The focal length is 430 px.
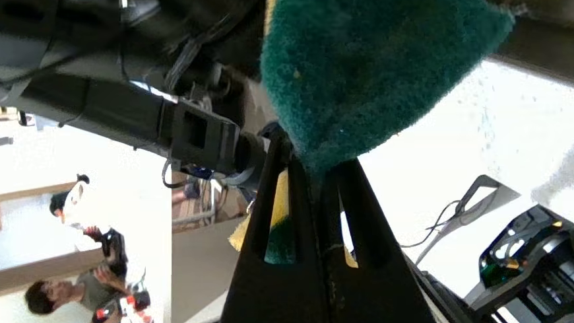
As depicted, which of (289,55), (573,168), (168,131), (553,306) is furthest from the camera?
(553,306)

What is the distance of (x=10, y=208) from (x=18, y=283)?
1376 mm

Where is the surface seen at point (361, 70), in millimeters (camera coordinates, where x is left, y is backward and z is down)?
(-17, -98, -21)

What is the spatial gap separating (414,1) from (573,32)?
515 mm

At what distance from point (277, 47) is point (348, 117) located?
0.075ft

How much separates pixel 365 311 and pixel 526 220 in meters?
1.115

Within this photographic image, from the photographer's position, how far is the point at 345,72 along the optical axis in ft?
0.319

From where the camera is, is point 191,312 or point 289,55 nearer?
point 289,55

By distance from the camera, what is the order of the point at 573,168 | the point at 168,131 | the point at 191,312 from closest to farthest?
the point at 573,168 < the point at 168,131 < the point at 191,312

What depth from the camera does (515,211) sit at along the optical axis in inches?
41.28

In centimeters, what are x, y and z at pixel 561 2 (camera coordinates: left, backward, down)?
(-32.7, -51.7, -19.0)

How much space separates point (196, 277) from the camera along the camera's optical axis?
5.852 ft

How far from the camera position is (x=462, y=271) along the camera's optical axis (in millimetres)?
1194

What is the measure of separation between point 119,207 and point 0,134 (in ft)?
7.127

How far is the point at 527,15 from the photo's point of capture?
1.799 ft

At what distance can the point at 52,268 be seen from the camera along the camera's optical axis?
3.523 m

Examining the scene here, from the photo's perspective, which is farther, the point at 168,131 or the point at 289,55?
the point at 168,131

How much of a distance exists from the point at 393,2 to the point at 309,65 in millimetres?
24

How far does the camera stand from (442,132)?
43.5 centimetres

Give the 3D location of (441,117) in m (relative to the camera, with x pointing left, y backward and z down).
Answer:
(-0.154, -0.432, -0.044)

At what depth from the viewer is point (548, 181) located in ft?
1.164

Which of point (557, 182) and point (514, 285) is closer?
point (557, 182)

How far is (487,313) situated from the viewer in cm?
94.9
